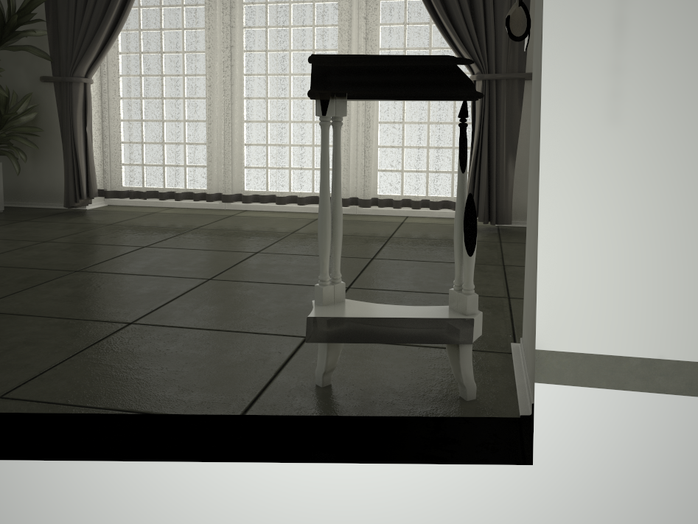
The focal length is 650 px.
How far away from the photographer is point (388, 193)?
430 cm

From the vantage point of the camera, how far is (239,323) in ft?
6.99

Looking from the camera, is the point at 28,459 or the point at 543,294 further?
the point at 543,294

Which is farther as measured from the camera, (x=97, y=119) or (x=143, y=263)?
(x=97, y=119)

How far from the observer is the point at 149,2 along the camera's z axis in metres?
4.33

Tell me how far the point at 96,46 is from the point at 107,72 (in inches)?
10.5

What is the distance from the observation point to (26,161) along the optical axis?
466cm

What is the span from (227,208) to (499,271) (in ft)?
8.31

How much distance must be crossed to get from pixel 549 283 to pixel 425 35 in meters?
2.57

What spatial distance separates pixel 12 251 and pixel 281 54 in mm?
2034

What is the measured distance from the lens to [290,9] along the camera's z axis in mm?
4174

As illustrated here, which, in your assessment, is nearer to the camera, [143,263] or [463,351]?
[463,351]

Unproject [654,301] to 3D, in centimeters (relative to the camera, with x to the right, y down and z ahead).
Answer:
(85, 11, 182)

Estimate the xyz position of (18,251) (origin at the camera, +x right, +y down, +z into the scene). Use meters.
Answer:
(-1.64, -0.05, 3.23)

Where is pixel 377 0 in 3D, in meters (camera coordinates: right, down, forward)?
(0.20, -1.80, 4.33)

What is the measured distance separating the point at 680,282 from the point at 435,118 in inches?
98.6

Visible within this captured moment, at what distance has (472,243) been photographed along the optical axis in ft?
4.94

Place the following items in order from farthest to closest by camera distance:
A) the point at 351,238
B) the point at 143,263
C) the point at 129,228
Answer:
the point at 129,228, the point at 351,238, the point at 143,263

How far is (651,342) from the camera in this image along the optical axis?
72.8 inches

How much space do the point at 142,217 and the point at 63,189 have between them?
88 cm

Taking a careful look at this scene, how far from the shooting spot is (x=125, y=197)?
4.67 metres

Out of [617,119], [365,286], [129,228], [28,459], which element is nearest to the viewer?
[28,459]

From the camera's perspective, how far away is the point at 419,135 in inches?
162
